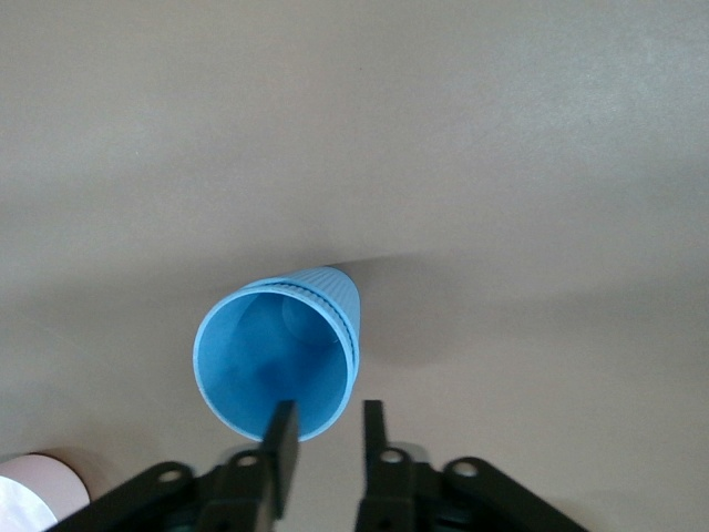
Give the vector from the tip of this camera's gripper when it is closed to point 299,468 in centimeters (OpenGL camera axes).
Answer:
(-4.0, -11.6, -20.9)

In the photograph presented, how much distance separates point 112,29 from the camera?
31.7 centimetres

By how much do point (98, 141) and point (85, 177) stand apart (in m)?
0.032

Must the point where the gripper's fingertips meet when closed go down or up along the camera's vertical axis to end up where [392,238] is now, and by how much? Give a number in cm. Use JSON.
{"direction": "up", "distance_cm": 8.1}

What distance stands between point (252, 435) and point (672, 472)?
318 millimetres

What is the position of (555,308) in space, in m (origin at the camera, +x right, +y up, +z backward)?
(0.143, -0.030, -0.309)

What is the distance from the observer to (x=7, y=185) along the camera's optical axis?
0.360 metres

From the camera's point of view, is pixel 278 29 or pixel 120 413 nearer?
pixel 278 29

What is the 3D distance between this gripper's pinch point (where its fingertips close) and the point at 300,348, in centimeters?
15.4

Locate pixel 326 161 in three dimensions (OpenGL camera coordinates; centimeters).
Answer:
(-2.3, 7.8, -31.3)

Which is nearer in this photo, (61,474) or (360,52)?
(360,52)

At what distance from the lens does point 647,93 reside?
0.271m

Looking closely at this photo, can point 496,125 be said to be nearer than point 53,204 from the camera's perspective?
Yes

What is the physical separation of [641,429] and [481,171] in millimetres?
228

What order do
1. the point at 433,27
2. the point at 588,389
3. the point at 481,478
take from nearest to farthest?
the point at 481,478
the point at 433,27
the point at 588,389

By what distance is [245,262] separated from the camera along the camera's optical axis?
34.0 cm

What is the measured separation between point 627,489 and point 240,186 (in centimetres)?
37.9

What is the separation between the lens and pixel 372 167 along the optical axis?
0.309 m

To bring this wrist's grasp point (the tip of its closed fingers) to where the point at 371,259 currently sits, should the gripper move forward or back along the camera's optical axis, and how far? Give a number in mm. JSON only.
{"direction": "forward", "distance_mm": 159}

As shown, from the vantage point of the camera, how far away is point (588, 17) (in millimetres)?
267

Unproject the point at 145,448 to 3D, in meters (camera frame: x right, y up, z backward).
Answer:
(-0.197, -0.168, -0.395)

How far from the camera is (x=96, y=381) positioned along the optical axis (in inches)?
15.29

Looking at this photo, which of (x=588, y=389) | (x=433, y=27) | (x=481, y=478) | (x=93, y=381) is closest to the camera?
(x=481, y=478)

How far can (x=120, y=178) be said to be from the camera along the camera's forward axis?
1.122 ft

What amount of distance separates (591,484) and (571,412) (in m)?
0.064

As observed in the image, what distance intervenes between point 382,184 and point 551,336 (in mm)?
166

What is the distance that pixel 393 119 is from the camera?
0.982 ft
